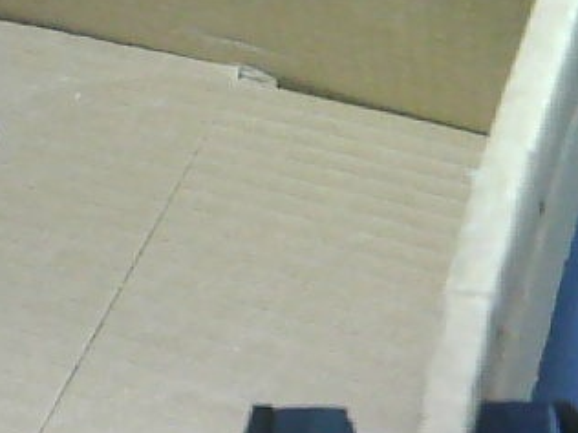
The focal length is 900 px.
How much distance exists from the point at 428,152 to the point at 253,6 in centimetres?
8.4

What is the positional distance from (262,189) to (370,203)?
41mm

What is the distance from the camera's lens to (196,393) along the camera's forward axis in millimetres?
304

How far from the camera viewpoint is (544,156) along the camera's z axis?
0.330ft

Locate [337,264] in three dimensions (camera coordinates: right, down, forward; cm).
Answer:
(1.7, 1.7, 31.8)

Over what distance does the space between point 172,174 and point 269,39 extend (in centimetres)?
6.3

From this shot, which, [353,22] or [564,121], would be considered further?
[353,22]

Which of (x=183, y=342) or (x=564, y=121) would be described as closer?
(x=564, y=121)

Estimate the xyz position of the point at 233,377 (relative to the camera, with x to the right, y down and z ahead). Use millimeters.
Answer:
(-18, 54, 304)

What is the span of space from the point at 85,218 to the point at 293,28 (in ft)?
0.342

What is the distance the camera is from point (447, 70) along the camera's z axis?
317 millimetres

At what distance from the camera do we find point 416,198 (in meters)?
0.330

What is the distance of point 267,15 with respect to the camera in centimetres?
33.3

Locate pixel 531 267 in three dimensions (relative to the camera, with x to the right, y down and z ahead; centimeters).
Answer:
(3.2, 0.7, 11.8)

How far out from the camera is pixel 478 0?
0.277 meters

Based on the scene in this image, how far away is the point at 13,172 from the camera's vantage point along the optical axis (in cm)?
36.6

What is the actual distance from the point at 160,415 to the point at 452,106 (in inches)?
5.97

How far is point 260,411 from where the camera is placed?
106 millimetres

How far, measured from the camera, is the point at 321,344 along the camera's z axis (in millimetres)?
305

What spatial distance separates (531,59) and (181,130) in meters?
0.269
